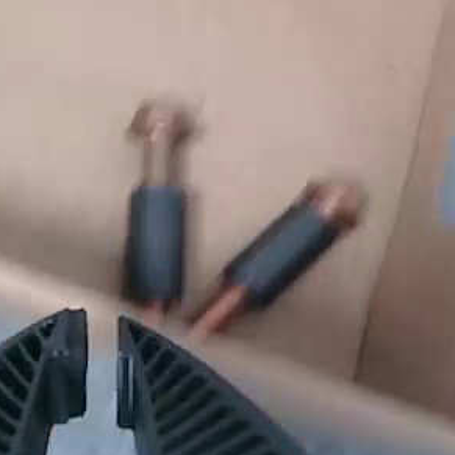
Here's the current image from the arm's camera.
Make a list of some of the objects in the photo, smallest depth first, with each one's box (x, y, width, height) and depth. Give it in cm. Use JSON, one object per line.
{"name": "black and copper tool", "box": [122, 99, 73, 220], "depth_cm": 20.6}
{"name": "black and copper tool", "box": [189, 178, 177, 160], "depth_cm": 21.6}

